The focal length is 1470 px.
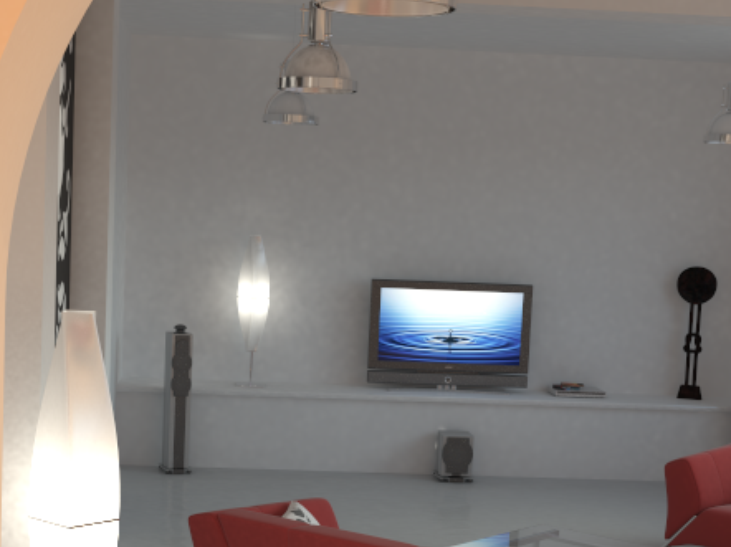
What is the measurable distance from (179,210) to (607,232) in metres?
3.65

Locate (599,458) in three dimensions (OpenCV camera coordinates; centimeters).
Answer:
(194, 154, 1214)

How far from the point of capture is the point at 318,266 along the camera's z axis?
12.4 meters

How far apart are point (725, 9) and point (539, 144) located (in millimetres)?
4340

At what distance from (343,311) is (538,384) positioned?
181cm

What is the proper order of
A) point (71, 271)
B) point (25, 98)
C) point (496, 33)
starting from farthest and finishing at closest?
point (496, 33) → point (71, 271) → point (25, 98)

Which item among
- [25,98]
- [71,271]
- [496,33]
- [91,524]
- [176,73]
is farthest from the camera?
[176,73]

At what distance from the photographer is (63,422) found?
4935mm

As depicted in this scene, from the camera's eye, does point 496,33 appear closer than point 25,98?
No

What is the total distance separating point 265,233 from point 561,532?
462 cm

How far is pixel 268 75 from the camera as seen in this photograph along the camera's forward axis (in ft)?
40.5

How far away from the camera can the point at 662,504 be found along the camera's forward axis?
441 inches

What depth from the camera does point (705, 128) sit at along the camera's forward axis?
41.7 ft

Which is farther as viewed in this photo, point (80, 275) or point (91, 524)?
point (80, 275)

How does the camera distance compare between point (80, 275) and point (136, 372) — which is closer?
point (80, 275)

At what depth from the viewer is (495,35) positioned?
445 inches

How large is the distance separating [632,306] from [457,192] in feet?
5.95

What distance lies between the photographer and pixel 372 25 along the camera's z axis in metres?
11.0

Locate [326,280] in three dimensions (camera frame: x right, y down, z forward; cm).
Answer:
(-33, 6, 1246)

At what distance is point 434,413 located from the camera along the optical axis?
12.0m

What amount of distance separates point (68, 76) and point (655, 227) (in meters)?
6.47

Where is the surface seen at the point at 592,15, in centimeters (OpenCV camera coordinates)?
(128, -145, 845)

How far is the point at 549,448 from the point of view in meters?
12.1
